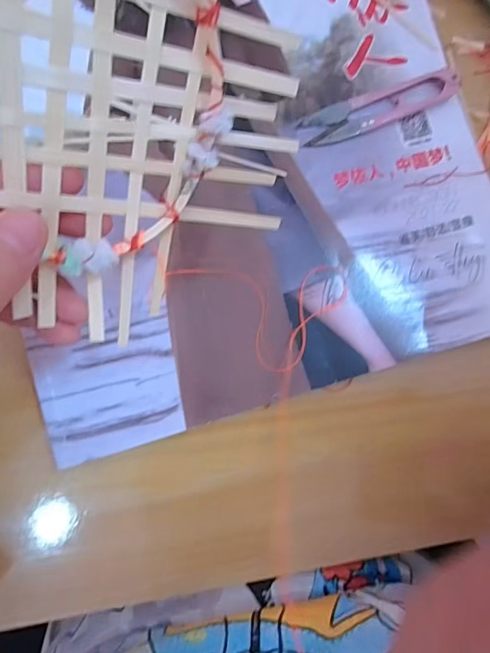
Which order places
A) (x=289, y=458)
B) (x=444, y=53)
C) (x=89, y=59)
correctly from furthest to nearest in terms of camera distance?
(x=444, y=53), (x=289, y=458), (x=89, y=59)

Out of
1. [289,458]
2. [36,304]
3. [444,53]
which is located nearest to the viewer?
[36,304]

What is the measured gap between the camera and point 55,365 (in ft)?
0.747

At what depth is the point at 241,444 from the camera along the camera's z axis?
24.7 centimetres

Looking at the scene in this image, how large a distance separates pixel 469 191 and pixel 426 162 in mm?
32

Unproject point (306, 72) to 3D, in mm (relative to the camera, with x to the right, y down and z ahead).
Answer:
(37, -155, 265)

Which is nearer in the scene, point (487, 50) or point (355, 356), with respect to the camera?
point (355, 356)

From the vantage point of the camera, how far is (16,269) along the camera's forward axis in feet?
0.459

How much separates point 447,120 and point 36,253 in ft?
0.838

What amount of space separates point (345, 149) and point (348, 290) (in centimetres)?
8.6

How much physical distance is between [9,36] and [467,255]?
0.248m

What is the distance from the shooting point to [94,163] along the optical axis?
158mm

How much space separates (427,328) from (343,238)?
0.073 meters

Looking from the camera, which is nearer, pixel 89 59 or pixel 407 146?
pixel 89 59

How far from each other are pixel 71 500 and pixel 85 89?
0.672ft

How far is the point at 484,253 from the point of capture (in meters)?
0.262

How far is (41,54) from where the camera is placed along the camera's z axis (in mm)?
134

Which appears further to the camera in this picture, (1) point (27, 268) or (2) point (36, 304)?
(2) point (36, 304)

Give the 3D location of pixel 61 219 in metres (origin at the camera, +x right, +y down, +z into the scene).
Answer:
(-0.069, -0.040, 0.162)

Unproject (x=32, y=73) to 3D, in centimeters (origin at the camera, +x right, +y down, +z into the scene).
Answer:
(-6.6, -7.9, 13.5)

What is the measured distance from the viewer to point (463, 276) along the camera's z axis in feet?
0.855

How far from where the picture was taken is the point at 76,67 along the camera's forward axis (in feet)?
0.460

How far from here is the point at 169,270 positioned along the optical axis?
9.53 inches
